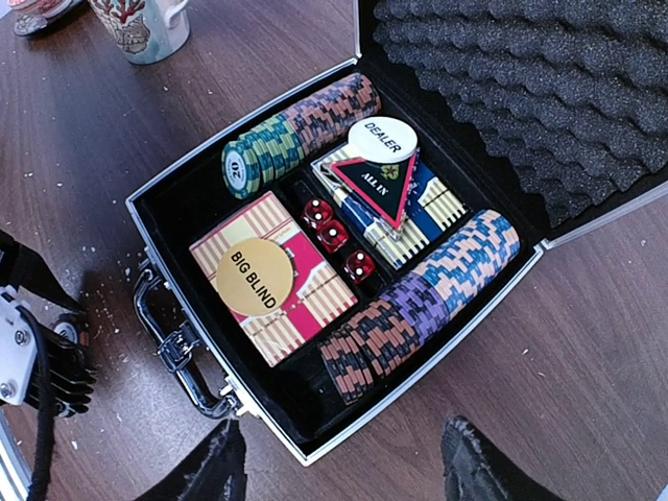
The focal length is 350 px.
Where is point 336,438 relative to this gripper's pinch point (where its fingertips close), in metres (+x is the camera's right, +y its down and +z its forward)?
(-0.003, 0.051, 0.085)

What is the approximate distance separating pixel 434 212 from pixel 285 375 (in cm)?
13.9

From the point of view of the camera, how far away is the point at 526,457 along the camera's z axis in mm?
204

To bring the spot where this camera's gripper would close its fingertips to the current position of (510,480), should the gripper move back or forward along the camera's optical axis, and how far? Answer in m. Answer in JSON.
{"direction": "back", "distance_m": 0.036}

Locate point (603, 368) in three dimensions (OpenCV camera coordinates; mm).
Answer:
(219, 100, 225)

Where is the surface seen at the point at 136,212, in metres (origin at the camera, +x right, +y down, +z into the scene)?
(-0.135, -0.024, 0.208)

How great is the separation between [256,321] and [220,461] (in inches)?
5.09

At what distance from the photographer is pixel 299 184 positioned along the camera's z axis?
0.249m

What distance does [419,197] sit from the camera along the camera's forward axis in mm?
228

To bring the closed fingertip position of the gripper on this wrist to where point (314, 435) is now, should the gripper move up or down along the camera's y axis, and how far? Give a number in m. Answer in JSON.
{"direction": "down", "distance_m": 0.051}

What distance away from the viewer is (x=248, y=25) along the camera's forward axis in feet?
1.007

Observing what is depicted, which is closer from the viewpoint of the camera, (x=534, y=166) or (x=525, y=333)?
(x=534, y=166)

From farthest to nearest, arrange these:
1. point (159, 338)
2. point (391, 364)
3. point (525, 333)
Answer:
point (525, 333) → point (159, 338) → point (391, 364)

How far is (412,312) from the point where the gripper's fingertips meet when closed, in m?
0.105

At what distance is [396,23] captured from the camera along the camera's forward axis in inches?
8.09

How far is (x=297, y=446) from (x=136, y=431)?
4.81 inches

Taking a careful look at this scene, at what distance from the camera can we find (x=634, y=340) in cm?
23.2

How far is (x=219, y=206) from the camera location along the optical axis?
0.788 ft

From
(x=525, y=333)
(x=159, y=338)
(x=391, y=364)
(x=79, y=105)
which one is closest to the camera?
(x=391, y=364)

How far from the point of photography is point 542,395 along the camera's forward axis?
21.8cm

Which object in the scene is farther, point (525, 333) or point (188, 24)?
point (188, 24)

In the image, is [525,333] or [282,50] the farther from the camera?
[282,50]

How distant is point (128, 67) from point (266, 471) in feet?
1.254

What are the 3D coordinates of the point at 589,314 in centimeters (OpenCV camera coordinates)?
(20.5, 5.5, 23.8)

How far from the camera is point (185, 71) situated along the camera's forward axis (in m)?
0.285

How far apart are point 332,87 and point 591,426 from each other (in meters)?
0.332

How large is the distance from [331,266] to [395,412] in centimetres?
10.5
